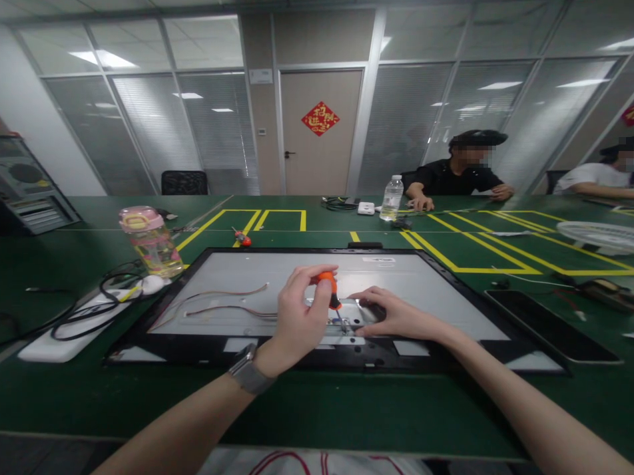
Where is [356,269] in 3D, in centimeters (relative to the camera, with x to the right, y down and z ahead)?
(9.2, 10.4, 52.1)

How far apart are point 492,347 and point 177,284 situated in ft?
1.885

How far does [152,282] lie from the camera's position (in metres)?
0.407

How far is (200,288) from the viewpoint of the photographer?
41.1 centimetres

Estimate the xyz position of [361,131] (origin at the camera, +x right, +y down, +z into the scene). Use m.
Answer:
(0.566, -1.854, 2.687)

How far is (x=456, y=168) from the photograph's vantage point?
1488mm

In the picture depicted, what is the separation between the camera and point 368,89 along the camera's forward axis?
7.629 ft

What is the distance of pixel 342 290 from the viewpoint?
43.8 cm

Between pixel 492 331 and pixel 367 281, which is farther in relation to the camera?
pixel 367 281

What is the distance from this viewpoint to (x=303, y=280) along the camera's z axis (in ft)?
0.785

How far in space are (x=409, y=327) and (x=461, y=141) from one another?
5.322 feet

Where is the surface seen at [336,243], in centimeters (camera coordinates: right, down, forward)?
(5.6, 2.4, 64.2)

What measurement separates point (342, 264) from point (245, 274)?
0.242 m

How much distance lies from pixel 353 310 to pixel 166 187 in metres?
2.201

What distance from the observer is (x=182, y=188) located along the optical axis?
1.786 m

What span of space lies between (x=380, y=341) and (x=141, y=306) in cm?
43.1

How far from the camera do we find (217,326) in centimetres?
33.3

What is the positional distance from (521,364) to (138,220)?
0.656 meters

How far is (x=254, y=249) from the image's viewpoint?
0.590 m
